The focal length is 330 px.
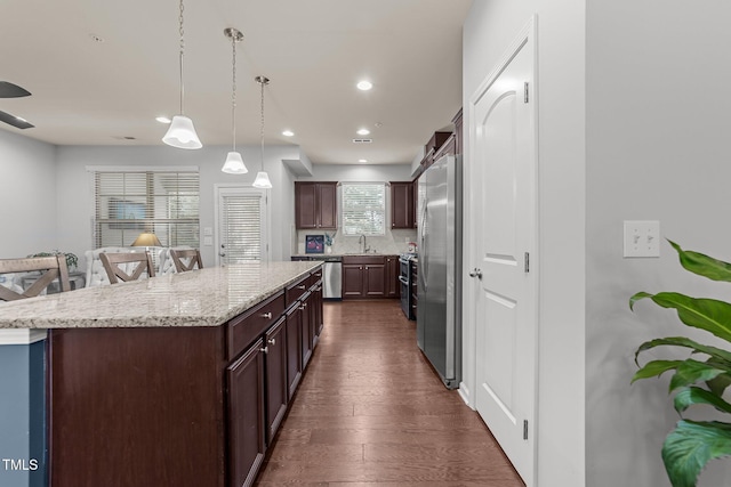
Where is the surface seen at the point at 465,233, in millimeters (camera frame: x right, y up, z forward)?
(698, 72, 2277)

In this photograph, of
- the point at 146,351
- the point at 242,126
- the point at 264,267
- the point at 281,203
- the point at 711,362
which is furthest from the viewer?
the point at 281,203

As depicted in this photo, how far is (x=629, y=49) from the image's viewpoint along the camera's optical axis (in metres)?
1.07

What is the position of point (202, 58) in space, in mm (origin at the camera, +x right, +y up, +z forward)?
(-1437, 1634, 2881)

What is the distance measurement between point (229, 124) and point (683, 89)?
15.4 feet

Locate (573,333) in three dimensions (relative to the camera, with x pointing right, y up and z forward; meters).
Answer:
(0.73, -0.32, 1.14)

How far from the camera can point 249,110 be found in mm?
4004

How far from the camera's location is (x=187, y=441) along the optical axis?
1.06m

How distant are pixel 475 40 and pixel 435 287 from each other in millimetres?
1844

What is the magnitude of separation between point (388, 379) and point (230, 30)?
3.01m

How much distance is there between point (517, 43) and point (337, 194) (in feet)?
17.4

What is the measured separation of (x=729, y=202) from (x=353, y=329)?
11.9ft

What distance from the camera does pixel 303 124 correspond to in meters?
4.47

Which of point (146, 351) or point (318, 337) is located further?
point (318, 337)

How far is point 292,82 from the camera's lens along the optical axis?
3.32m

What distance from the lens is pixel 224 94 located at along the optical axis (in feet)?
11.8

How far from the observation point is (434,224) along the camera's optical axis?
2789mm

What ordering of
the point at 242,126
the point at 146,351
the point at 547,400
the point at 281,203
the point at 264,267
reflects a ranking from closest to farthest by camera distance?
the point at 146,351 < the point at 547,400 < the point at 264,267 < the point at 242,126 < the point at 281,203

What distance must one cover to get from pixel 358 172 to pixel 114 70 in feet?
14.0

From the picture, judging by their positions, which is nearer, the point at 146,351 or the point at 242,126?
the point at 146,351

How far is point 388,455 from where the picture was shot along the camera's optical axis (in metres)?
1.72

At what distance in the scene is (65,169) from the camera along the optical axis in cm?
536
